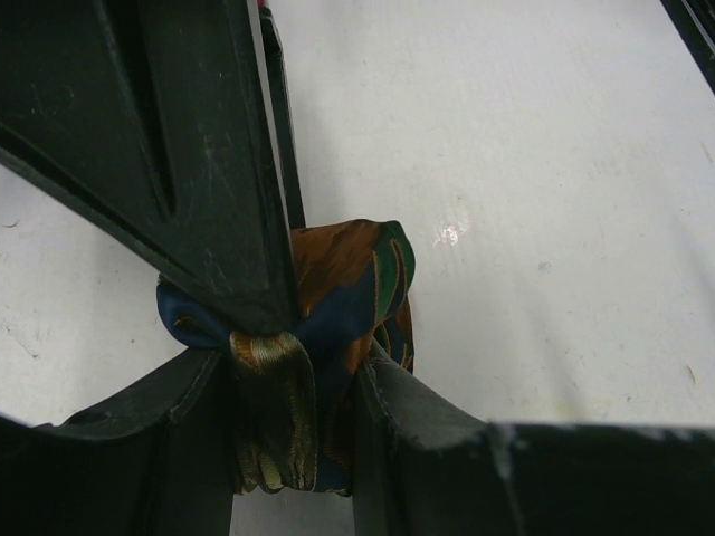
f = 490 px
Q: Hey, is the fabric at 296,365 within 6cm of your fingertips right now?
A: Yes.
